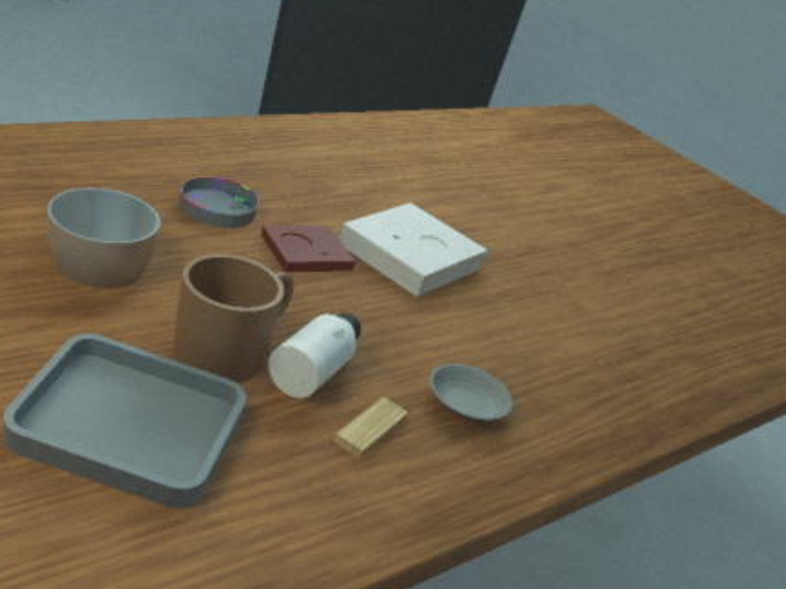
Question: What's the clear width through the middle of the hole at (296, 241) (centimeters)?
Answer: 3.8cm.

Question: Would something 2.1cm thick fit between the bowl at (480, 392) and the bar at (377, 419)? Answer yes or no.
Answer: Yes.

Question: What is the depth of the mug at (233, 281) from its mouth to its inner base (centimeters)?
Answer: 7.8cm.

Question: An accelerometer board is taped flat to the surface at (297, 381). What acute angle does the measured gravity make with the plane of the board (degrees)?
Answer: 0°.

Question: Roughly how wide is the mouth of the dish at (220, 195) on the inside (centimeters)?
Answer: 8.8cm.

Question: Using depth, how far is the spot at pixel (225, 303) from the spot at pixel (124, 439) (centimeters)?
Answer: 19.1cm.

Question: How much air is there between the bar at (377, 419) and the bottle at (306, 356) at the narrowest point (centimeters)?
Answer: 4.3cm.

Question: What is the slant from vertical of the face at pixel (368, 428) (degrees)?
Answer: 89°.

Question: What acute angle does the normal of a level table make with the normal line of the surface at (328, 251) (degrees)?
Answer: 0°.

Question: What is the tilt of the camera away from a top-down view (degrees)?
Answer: 61°.

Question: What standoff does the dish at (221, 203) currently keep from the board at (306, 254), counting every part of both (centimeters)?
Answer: 2.3cm.

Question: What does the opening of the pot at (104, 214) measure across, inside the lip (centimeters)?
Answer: 10.1cm.

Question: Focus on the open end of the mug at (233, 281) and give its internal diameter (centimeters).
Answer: 8.0cm.

